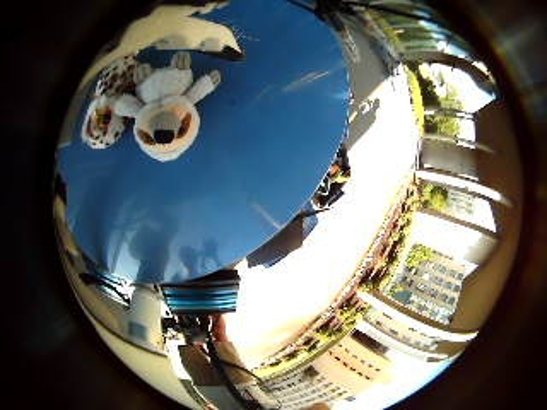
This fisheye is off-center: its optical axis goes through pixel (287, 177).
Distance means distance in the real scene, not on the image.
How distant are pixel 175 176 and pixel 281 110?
231mm

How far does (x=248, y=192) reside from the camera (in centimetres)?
24.0

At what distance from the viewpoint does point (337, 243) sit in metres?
2.209

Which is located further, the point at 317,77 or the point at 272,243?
the point at 272,243

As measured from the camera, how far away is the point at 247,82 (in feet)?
0.617

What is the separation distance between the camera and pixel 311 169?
1.045 ft

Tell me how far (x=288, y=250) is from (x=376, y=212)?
11.259ft

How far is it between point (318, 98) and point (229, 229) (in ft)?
1.221

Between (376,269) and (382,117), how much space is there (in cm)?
500.1

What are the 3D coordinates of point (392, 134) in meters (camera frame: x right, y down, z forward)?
(2.945, -1.502, 2.737)

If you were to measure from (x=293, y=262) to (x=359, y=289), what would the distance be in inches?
158.56

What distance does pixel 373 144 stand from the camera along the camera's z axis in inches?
88.70

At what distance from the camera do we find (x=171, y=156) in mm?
126

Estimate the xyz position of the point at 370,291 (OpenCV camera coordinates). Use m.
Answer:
(3.069, 3.765, 3.281)

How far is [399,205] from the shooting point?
13.088 feet

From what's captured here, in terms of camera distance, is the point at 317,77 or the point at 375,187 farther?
the point at 375,187

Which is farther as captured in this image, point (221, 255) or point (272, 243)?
point (272, 243)

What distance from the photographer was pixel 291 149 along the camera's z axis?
27.3cm

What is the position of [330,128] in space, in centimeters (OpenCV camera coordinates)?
(12.5, -16.6, 33.0)

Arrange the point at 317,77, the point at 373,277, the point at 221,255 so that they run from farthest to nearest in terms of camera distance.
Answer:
the point at 373,277 → the point at 317,77 → the point at 221,255

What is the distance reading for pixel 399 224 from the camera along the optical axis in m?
4.090

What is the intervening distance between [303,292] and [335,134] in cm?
269.3

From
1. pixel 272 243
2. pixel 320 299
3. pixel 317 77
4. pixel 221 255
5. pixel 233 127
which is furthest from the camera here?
pixel 320 299
